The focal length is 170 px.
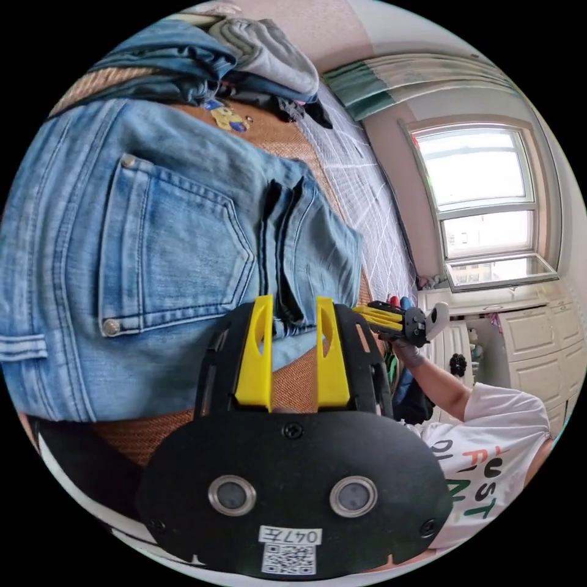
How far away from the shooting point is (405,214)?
7.829 feet

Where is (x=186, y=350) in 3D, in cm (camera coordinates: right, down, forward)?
(-13.5, 6.2, 18.0)

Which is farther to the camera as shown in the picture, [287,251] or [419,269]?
[419,269]

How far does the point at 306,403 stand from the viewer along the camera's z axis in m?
0.398

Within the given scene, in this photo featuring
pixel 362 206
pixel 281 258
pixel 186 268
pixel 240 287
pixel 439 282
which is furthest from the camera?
pixel 439 282

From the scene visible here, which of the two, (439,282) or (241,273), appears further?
(439,282)

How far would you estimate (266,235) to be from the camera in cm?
28.2

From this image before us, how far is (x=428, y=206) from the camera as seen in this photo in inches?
81.20

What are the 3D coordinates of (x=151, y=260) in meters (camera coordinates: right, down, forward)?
(-0.157, -0.043, 0.144)

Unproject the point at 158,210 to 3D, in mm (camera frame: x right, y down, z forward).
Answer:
(-158, -102, 142)

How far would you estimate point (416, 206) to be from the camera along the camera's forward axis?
2.187 m

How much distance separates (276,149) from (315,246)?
29.4 centimetres

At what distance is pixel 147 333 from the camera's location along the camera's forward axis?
14.1 centimetres

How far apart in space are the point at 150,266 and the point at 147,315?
53 mm

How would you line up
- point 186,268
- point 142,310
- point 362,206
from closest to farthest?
point 142,310
point 186,268
point 362,206

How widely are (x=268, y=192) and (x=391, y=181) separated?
2920 millimetres

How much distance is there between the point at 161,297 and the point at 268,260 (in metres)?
0.179

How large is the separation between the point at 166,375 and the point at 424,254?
151.04 inches

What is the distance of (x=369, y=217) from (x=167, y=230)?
3.851 ft

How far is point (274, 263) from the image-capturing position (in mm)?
302

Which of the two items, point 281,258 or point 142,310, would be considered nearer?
point 142,310

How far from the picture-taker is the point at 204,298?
7.93 inches

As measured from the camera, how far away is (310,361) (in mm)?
428
